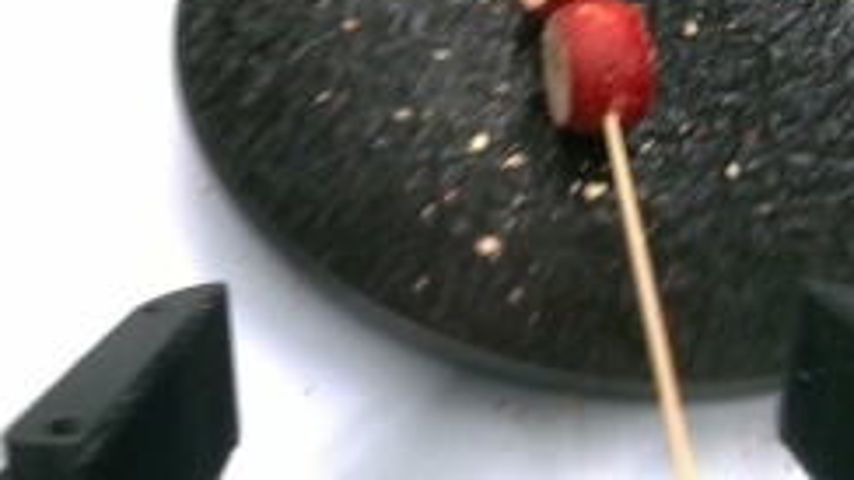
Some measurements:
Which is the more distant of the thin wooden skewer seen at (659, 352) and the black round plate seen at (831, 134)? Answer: the black round plate
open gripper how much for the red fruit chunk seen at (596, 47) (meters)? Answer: about 0.026 m
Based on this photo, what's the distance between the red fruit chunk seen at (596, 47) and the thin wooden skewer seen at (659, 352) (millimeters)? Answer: about 72 mm
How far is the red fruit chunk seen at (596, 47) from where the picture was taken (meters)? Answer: about 0.171 m
